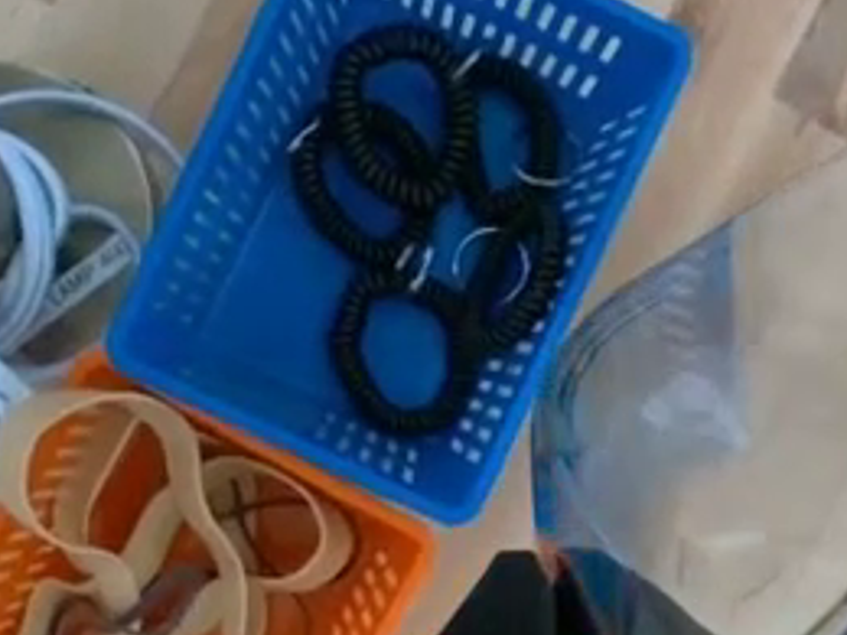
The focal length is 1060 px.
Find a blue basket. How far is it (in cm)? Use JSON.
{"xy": [216, 343], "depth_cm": 33.8}
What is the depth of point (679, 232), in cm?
35.7
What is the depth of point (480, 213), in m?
0.344
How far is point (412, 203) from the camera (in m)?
0.333
